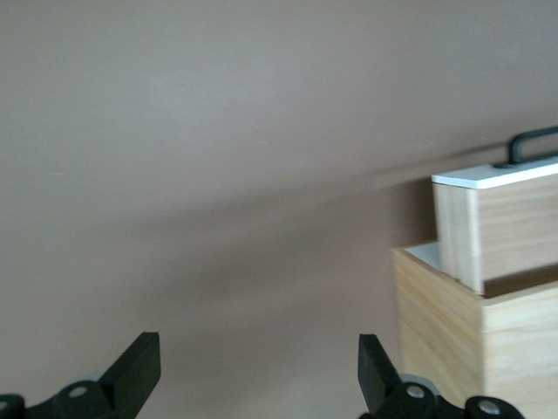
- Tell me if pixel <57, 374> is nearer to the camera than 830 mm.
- Yes
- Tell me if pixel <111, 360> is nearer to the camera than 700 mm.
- Yes
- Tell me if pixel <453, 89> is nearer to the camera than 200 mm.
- No
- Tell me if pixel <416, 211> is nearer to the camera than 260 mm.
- No
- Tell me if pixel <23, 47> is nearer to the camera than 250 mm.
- No
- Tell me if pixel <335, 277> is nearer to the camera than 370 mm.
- No
